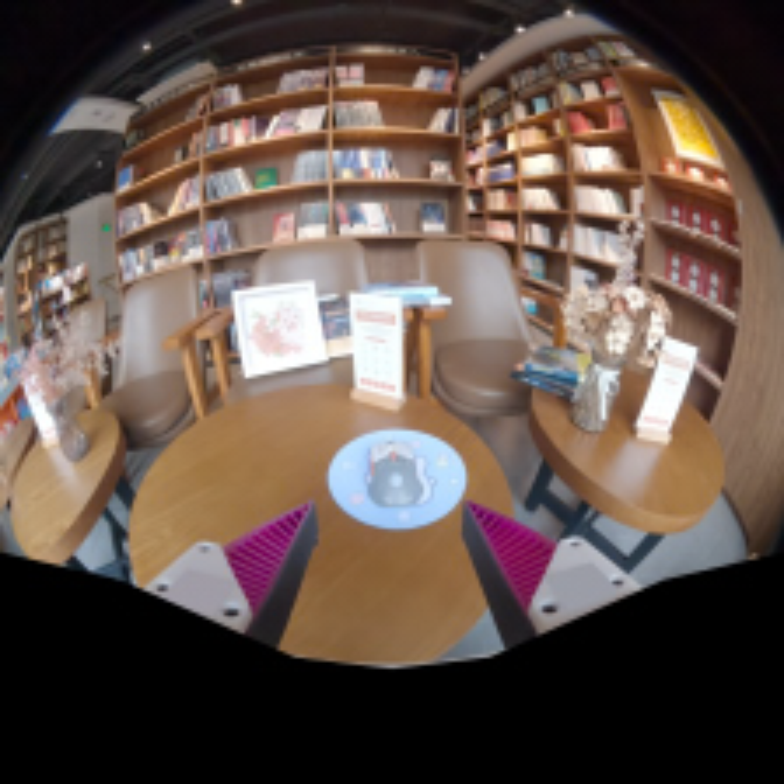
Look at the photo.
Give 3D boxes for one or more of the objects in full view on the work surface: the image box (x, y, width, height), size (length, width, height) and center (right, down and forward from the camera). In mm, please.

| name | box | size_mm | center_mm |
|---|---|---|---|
| round blue mat | [329, 430, 137, 98] | [187, 187, 47] | [7, 101, 427] |

